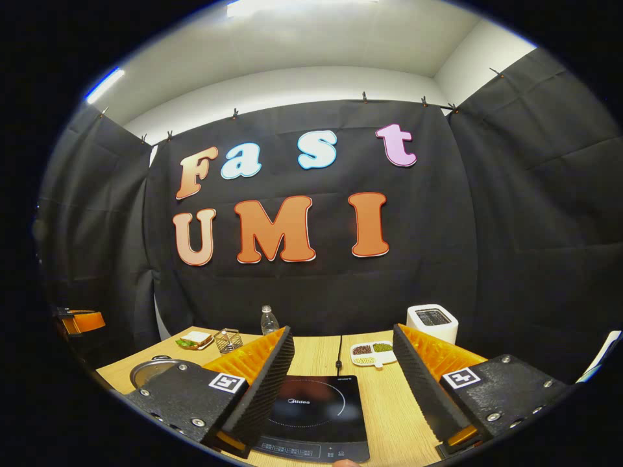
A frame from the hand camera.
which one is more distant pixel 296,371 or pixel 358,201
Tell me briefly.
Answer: Checking pixel 296,371 against pixel 358,201, the farther from the camera turns out to be pixel 358,201.
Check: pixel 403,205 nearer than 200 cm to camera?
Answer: Yep
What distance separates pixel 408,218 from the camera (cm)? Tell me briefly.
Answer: Pixel 408,218 appears at a camera distance of 86.4 cm.
